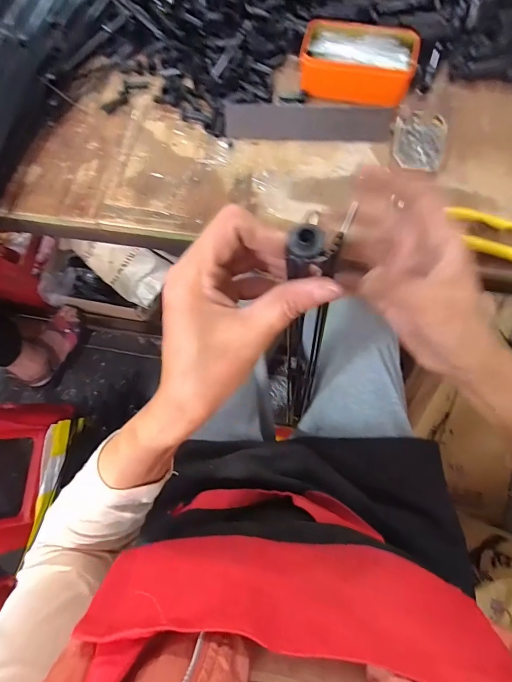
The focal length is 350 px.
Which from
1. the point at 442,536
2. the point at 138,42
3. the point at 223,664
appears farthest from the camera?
the point at 138,42

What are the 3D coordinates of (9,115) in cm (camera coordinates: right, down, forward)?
(-32.3, -29.6, 46.2)

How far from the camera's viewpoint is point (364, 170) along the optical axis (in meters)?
0.44

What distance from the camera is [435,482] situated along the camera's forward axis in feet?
1.38

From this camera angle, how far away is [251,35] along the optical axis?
49.5cm

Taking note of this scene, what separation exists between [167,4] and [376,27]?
29.4 cm

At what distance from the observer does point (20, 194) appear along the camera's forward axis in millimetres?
470

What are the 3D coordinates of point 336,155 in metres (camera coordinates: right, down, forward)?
(0.104, -0.239, 0.454)

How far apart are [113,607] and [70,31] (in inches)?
26.54

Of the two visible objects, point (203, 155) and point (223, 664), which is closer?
point (223, 664)

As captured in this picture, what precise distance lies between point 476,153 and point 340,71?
0.671 feet

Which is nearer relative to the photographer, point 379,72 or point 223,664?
point 223,664

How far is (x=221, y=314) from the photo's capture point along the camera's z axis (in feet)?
0.64

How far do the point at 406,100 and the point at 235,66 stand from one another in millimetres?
239

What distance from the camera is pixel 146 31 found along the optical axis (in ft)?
1.71

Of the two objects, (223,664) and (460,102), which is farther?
(460,102)

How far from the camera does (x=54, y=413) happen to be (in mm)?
1028

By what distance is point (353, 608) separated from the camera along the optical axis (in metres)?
0.21

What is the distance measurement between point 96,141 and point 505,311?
98.0 centimetres

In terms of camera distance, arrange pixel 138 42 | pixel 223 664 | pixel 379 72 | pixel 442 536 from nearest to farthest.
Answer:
pixel 223 664 → pixel 442 536 → pixel 379 72 → pixel 138 42

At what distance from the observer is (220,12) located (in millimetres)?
489

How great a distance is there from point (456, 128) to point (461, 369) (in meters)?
0.39

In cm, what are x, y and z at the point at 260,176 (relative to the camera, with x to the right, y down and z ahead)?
(0.6, -21.5, 45.9)
